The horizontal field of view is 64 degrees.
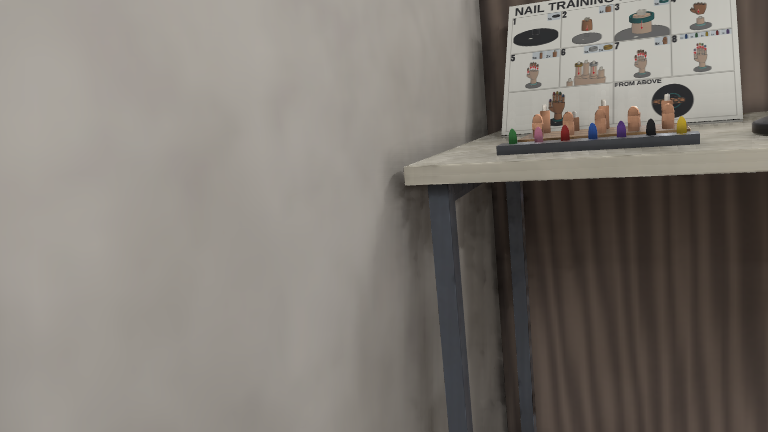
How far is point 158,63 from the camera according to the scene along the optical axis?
1.642 ft

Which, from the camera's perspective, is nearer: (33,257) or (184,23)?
(33,257)

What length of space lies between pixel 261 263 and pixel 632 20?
0.94 meters

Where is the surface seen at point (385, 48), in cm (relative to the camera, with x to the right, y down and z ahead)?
(0.2, -25.0, 92.3)

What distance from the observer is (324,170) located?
2.454ft

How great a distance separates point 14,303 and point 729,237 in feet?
4.41

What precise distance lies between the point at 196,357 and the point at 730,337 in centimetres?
124.5

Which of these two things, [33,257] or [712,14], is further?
[712,14]

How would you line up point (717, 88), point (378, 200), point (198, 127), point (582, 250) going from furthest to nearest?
point (582, 250), point (717, 88), point (378, 200), point (198, 127)

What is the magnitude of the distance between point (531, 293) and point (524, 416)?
300 millimetres

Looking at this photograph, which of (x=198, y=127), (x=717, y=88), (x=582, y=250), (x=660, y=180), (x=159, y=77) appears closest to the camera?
(x=159, y=77)

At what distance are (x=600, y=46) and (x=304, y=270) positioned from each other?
823mm

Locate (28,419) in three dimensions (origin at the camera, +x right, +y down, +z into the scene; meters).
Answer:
(-0.226, 0.129, 0.393)

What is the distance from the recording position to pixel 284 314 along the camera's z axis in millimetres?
663

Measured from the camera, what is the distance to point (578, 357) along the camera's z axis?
4.930 feet

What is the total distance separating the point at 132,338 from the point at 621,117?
96.8cm

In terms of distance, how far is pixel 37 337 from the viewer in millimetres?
399

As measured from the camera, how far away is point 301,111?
702 mm

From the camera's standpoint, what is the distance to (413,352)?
1009 mm

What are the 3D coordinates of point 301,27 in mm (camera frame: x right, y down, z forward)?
(-94, -215, 704)

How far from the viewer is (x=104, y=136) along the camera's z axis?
1.478 feet

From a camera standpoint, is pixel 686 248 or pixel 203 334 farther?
pixel 686 248

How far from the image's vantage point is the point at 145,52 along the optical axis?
1.601ft
